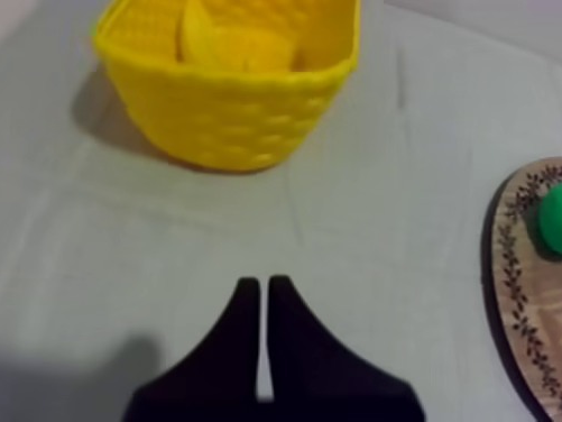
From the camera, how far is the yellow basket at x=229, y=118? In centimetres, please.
Close to 28.9 centimetres.
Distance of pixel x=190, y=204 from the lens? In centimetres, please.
34.1 centimetres from the camera.
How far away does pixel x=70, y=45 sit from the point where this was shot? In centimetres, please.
43.7 centimetres, roughly.
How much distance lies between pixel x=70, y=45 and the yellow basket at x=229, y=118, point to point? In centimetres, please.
The distance is about 28.8 centimetres.
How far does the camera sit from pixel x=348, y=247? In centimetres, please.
33.9 centimetres or so.
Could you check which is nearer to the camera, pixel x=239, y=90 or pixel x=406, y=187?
pixel x=239, y=90
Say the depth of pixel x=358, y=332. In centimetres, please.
It's 30.0 centimetres away.
